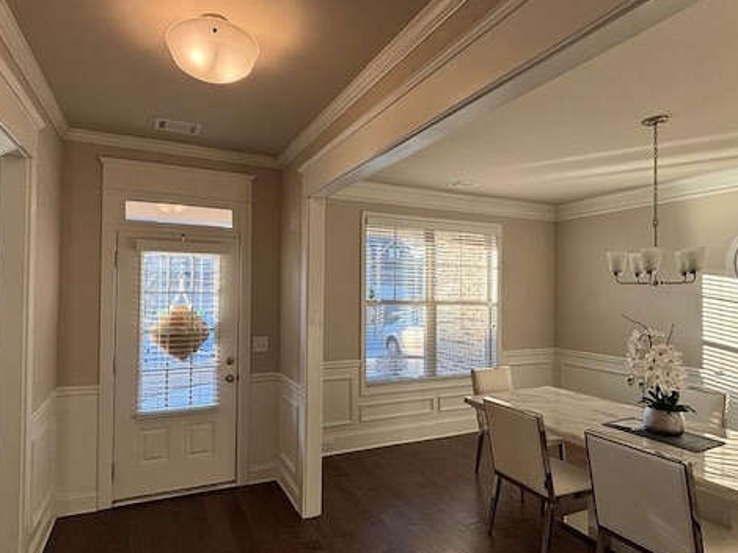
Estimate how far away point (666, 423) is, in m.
2.54
